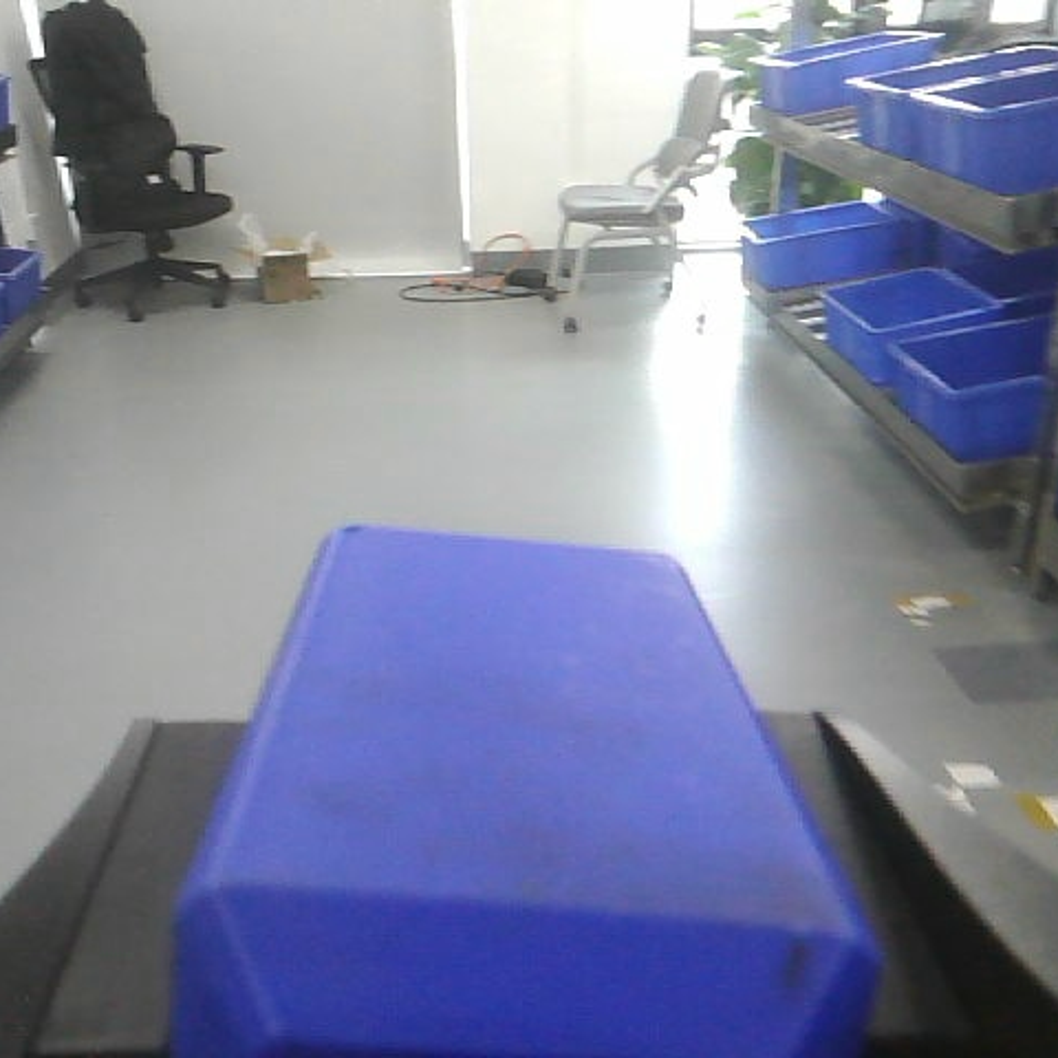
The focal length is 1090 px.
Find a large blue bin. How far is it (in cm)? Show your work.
Location: (510, 827)
Edge pixels: (221, 793), (796, 793)
Span in pixels = 796 − 221 = 575 px
Actual span ≈ 4.1 cm
Distance = focal length × actual span ÷ span in pixels = 1090 × 4.1 ÷ 575 = 7.8 cm
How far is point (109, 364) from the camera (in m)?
3.62
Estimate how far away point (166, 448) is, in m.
2.96
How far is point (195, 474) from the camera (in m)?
2.80
